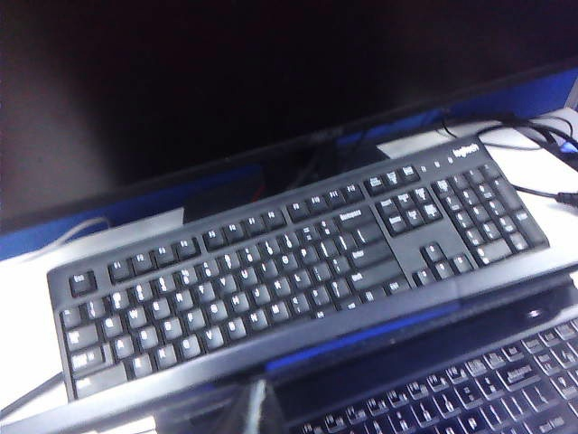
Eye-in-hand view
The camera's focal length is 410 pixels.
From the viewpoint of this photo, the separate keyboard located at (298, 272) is 365 mm away.
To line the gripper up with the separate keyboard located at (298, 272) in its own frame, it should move 9 mm right and 140 mm down.
